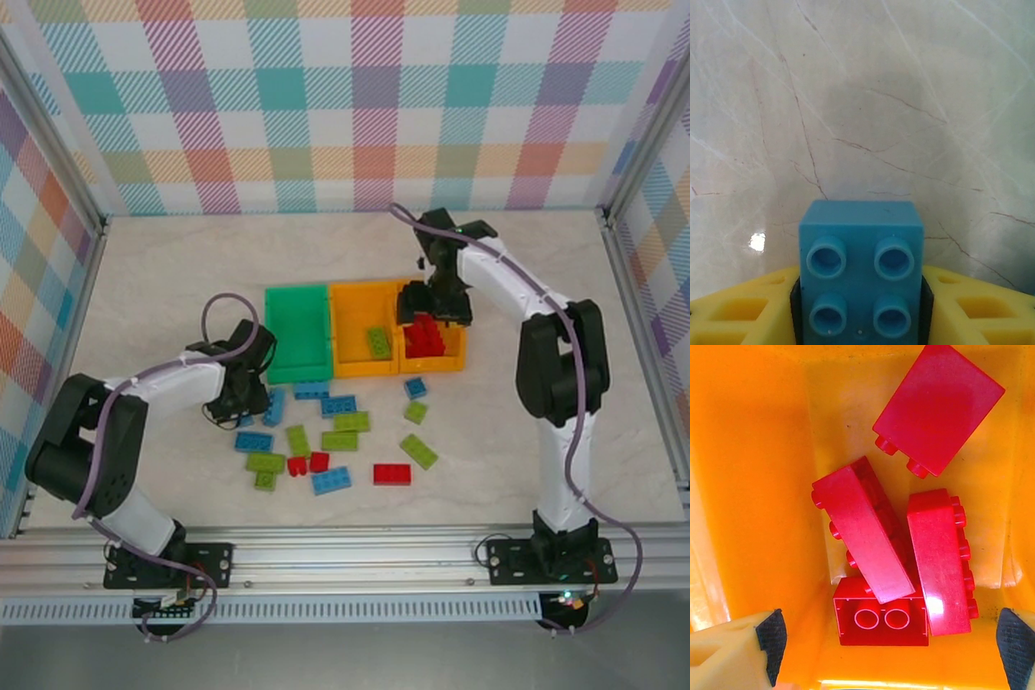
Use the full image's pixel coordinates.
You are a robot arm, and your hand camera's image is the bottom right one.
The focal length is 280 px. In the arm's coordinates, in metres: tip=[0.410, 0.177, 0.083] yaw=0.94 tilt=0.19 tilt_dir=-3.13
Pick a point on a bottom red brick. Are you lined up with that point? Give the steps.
Bottom red brick: at (875, 621)
Spot straight below the gripper: (899, 573)
Error right in the image ~ -0.012 m
Error up in the image ~ -0.034 m
Image right, in the arm's axes = (cos(yaw), sin(yaw)) = (cos(0.94), sin(0.94)) = (0.590, 0.808)
Image up, in the arm's axes = (-sin(yaw), cos(yaw)) = (-0.808, 0.590)
Move = error right * image right + error up * image up = -0.012 * (0.590, 0.808) + (-0.034) * (-0.808, 0.590) = (0.020, -0.030) m
Target = tip + move = (0.410, 0.177) + (0.020, -0.030) = (0.430, 0.147) m
Distance to move = sqrt(0.020**2 + (-0.030)**2) = 0.036 m
Lined up (within 0.02 m)? 0.036 >= 0.02, so no
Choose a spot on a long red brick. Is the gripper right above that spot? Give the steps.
Long red brick: at (864, 536)
Spot straight below the gripper: (899, 573)
Error right in the image ~ -0.014 m
Error up in the image ~ 0.018 m
Image right, in the arm's axes = (cos(yaw), sin(yaw)) = (cos(0.94), sin(0.94)) = (0.590, 0.808)
Image up, in the arm's axes = (-sin(yaw), cos(yaw)) = (-0.808, 0.590)
Move = error right * image right + error up * image up = -0.014 * (0.590, 0.808) + 0.018 * (-0.808, 0.590) = (-0.023, -0.001) m
Target = tip + move = (0.410, 0.177) + (-0.023, -0.001) = (0.387, 0.176) m
Distance to move = sqrt((-0.023)**2 + (-0.001)**2) = 0.023 m
Lined up (within 0.02 m)? 0.023 >= 0.02, so no
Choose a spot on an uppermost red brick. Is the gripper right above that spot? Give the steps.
Uppermost red brick: at (939, 406)
Spot straight below the gripper: (899, 573)
Error right in the image ~ 0.015 m
Error up in the image ~ 0.069 m
Image right, in the arm's axes = (cos(yaw), sin(yaw)) = (cos(0.94), sin(0.94)) = (0.590, 0.808)
Image up, in the arm's axes = (-sin(yaw), cos(yaw)) = (-0.808, 0.590)
Move = error right * image right + error up * image up = 0.015 * (0.590, 0.808) + 0.069 * (-0.808, 0.590) = (-0.047, 0.053) m
Target = tip + move = (0.410, 0.177) + (-0.047, 0.053) = (0.363, 0.230) m
Distance to move = sqrt((-0.047)**2 + 0.053**2) = 0.071 m
Lined up (within 0.02 m)? 0.071 >= 0.02, so no
